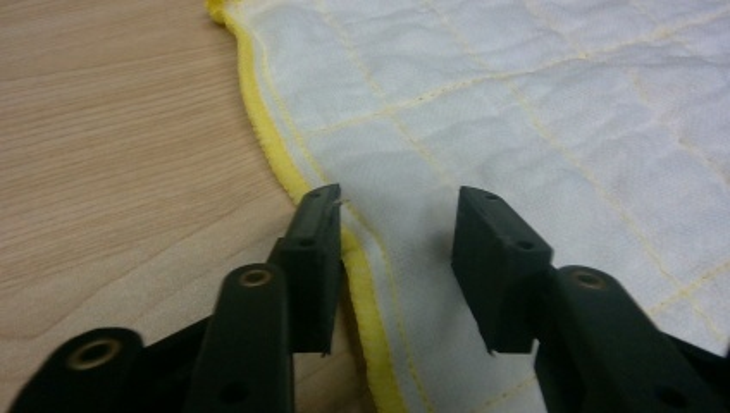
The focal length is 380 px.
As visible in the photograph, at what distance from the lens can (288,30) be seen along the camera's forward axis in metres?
0.161

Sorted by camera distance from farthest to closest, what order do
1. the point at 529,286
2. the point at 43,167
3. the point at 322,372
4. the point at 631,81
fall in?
the point at 631,81 → the point at 43,167 → the point at 322,372 → the point at 529,286

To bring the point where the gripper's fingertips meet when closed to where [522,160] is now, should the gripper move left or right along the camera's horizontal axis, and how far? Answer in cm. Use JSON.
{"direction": "right", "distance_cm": 4.6}

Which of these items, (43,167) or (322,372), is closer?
(322,372)

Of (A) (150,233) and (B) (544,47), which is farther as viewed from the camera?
(B) (544,47)

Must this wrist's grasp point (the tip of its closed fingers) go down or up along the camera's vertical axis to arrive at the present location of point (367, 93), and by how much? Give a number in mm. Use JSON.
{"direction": "up", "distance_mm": 46}

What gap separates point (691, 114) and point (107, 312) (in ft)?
0.695

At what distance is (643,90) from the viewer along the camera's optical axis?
0.150 metres

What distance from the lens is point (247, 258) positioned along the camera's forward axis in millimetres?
110

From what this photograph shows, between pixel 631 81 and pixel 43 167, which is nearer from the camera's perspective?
pixel 43 167

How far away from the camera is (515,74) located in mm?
153

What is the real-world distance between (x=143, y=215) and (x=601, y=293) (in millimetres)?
121

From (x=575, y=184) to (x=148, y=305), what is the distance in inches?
5.44

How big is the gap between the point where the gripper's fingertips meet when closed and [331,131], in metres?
0.043

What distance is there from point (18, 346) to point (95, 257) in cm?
2.7

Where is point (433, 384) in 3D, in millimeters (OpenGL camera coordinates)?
(16, -41, -85)

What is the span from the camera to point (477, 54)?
158mm

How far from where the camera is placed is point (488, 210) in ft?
0.276

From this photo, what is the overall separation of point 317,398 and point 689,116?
16.9 cm

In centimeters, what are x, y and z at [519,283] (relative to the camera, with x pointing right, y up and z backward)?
(2.9, -1.4, -7.1)

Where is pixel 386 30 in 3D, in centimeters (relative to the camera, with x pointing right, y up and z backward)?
(0.9, 7.8, -16.4)

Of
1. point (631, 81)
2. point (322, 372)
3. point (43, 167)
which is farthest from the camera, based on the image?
point (631, 81)

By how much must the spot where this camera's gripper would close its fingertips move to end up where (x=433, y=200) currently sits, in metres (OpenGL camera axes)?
(0.012, 0.004, -0.010)

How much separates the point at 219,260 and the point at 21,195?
6.9 centimetres

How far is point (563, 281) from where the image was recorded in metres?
0.066

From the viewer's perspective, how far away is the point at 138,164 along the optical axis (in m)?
0.124

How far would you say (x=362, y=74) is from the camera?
0.490ft
